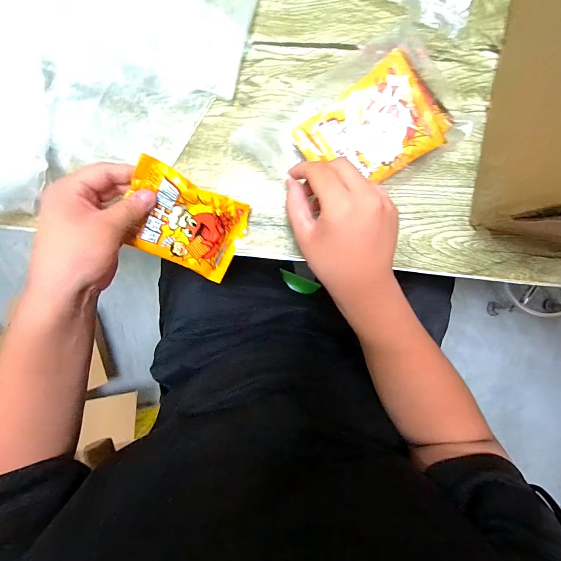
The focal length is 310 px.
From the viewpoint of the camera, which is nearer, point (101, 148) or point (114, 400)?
point (101, 148)

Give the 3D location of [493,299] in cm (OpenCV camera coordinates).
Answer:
(71.2, 6.3, 102.7)

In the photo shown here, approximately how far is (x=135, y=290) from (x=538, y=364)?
145.2 cm

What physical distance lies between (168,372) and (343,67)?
42.7 centimetres

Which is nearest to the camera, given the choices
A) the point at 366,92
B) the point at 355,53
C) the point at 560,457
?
the point at 366,92

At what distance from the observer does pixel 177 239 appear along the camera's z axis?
0.31 metres

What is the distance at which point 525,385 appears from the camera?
43.05 inches

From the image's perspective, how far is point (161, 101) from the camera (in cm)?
33.5

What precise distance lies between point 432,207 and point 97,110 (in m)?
0.38

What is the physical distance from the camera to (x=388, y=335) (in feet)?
0.92

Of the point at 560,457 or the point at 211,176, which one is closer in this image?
the point at 211,176

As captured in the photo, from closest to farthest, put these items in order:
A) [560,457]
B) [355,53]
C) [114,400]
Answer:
[355,53]
[114,400]
[560,457]

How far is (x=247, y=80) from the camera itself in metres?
0.33

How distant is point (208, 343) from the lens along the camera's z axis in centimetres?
45.1

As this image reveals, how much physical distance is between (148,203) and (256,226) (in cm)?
11.2

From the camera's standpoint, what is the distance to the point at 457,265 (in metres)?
0.33

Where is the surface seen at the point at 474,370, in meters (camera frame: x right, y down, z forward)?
(0.709, 0.328, 1.123)

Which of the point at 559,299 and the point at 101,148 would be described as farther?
the point at 559,299

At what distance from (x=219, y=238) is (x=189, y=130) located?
127mm

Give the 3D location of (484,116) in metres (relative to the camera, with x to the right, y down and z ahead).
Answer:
(0.215, -0.172, 0.323)

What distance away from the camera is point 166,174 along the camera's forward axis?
281 mm

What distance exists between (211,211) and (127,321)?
0.97 metres

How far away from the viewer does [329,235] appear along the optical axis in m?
0.24
